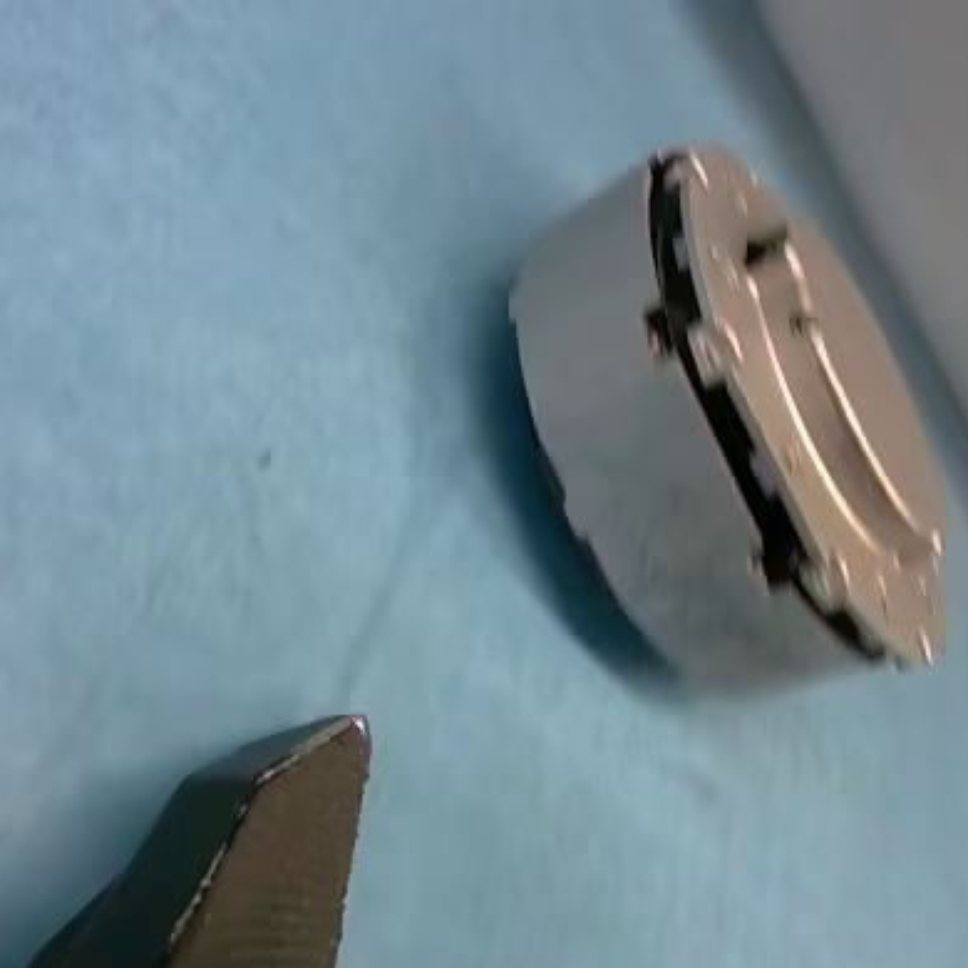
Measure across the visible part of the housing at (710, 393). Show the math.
Actual size ~ 8.0 cm
Opposite edges: (613, 180), (836, 670)
Size in pixels = sqrt((836 - 613)**2 + (670 - 180)**2) = 538 px
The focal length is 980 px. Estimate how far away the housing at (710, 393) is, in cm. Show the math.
Depth = focal length * actual size / size in pixels = 980 * 8.0 / 538 = 14.6 cm
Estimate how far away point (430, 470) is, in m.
0.133
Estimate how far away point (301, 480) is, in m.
0.115
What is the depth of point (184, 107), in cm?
11.7
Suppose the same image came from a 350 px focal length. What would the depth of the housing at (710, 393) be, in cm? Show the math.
Depth = focal length * actual size / size in pixels = 350 * 8.0 / 538 = 5.2 cm
